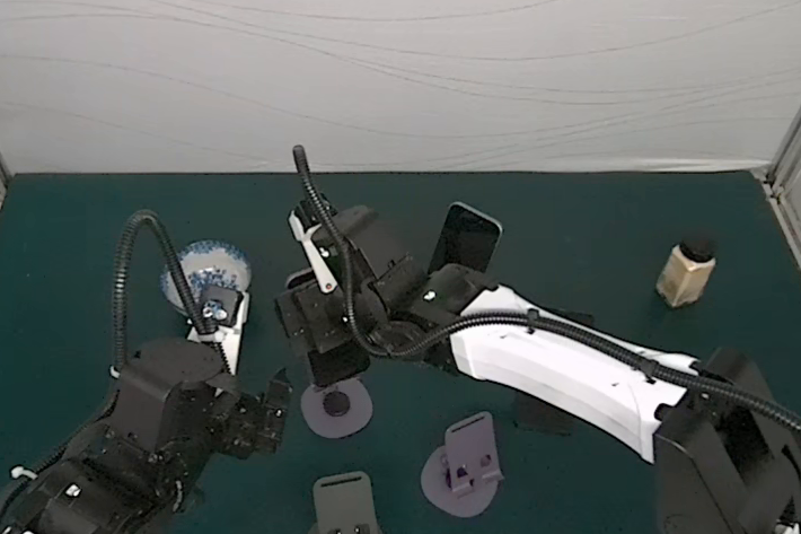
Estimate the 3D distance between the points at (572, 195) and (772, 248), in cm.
29.1
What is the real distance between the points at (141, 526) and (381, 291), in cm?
26.8
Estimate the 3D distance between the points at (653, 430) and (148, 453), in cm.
33.2
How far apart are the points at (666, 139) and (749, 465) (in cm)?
75.9
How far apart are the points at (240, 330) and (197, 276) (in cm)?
43.1
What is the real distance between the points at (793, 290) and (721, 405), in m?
0.657
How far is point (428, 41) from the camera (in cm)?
108.9
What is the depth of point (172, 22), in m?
1.057
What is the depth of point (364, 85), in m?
1.153
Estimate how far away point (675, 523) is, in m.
0.543
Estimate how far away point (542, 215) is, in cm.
126.3
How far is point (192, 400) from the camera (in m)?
0.573
